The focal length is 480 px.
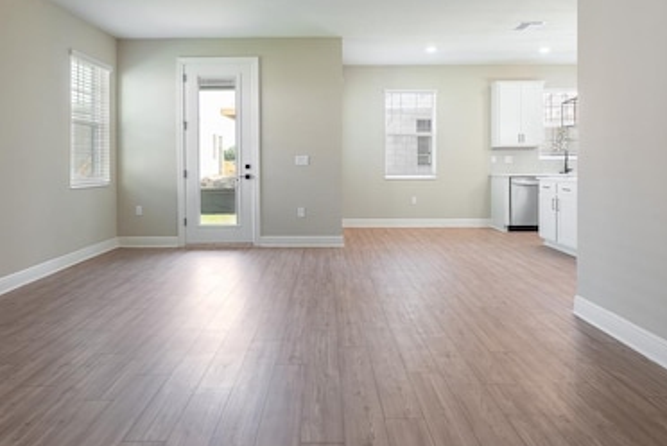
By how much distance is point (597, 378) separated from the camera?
256 cm

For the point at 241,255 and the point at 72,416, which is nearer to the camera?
the point at 72,416

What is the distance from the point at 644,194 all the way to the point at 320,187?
3.96 m

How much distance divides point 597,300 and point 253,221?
4.04m

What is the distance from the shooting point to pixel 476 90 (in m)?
7.96

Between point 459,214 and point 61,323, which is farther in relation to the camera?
point 459,214

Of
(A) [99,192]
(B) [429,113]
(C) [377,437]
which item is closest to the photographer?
(C) [377,437]

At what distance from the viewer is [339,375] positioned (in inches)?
100

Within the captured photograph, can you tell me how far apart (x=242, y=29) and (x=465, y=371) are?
4537 mm

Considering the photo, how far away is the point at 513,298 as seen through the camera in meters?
3.99

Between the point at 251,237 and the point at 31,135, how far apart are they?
9.31 feet

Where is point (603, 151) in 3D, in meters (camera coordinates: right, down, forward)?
(1.72, -0.48, 3.10)

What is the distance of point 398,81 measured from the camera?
7.93 m

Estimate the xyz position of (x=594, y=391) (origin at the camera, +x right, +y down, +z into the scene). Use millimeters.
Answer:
(1218, 769, 2422)

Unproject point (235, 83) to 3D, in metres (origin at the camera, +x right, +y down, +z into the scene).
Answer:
(-1.27, -1.82, 5.92)

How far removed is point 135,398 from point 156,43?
4.90 meters

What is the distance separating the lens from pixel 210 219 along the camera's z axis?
620cm

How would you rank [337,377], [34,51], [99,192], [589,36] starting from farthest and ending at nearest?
[99,192]
[34,51]
[589,36]
[337,377]

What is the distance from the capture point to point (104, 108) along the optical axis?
5.63 metres

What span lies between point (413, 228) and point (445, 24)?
3.67 metres

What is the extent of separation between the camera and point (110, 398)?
7.44ft

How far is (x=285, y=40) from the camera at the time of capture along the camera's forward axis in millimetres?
5882

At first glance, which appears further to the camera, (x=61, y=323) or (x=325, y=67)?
(x=325, y=67)
